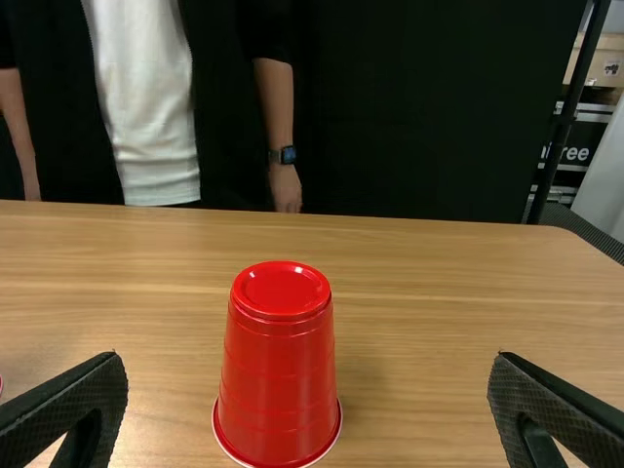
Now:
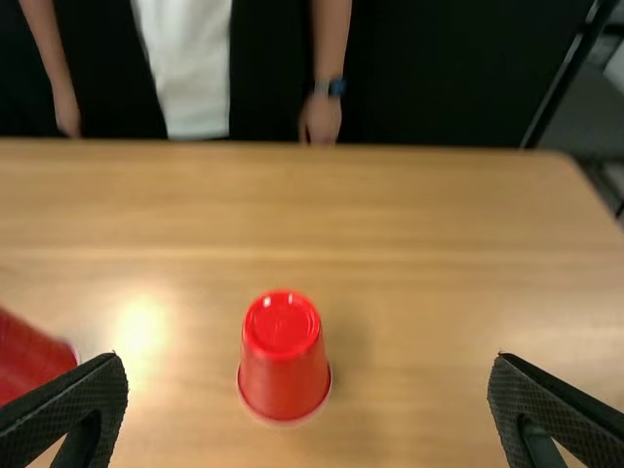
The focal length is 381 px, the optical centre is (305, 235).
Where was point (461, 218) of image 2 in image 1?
[471, 269]
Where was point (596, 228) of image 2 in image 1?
[617, 280]
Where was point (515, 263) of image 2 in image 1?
[540, 306]
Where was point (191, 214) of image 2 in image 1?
[177, 257]
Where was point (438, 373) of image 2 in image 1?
[479, 412]
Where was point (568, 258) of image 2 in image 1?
[599, 304]
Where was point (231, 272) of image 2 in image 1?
[216, 306]
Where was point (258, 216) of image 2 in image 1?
[251, 261]
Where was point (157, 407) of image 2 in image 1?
hidden
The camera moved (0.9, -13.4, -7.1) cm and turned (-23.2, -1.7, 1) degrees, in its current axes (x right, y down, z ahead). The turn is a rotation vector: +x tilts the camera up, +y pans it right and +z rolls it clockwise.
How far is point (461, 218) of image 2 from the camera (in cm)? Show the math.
Same point in image 1: (471, 269)
Lens distortion: small
With the camera's turn undone = (471, 269) rotated by (23.2, 1.7, -1) degrees = (493, 107)
Disparity in y = 107 − 218 = -111 px
Pixels from centre = 107 − 235 = -128 px
Depth = (focal length × move down − pixels from centre × move ahead) ÷ disparity = (381 × (-13.4) − (-128) × (-7.1)) ÷ (-111) = (-5105.4 − 908.8) ÷ (-111) = -6014.2 ÷ (-111) = 54.2 cm
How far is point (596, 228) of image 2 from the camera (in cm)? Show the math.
Same point in image 1: (617, 280)
Lens distortion: small
With the camera's turn undone = (617, 280) rotated by (23.2, 1.7, -1) degrees = (649, 115)
Disparity in y = 115 − 228 = -113 px
Pixels from centre = 115 − 235 = -120 px
Depth = (focal length × move down − pixels from centre × move ahead) ÷ disparity = (381 × (-13.4) − (-120) × (-7.1)) ÷ (-113) = (-5105.4 − 852) ÷ (-113) = -5957.4 ÷ (-113) = 52.7 cm
